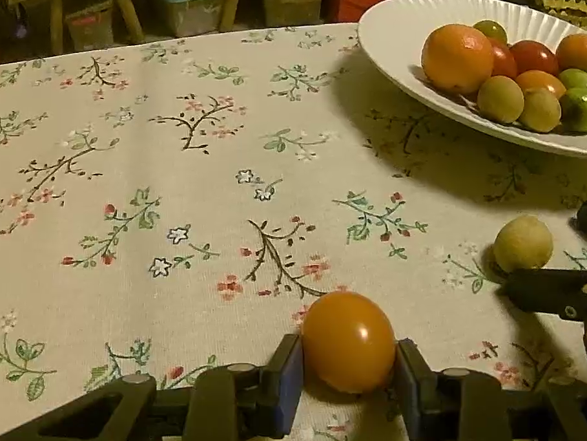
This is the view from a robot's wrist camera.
(1) If I pad the canvas so the tan fruit at (522,244) ends up centred, which side needs the extra padding, right or left? Answer in JSON.
Solution: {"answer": "right"}
(2) Using clock directions with 12 straight ahead, is the tan fruit at (522,244) nearer 9 o'clock or 3 o'clock for someone behind the camera facing the same way? Answer in JSON.
Solution: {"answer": "3 o'clock"}
